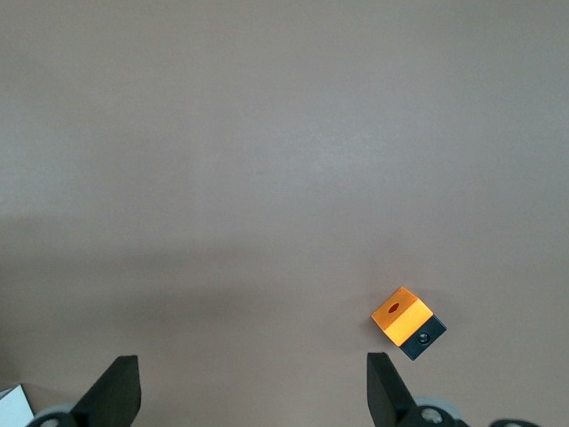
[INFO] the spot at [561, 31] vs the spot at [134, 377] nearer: spot at [134, 377]
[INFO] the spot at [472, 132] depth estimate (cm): 62.1
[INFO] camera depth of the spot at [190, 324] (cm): 62.8
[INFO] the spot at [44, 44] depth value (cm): 58.8
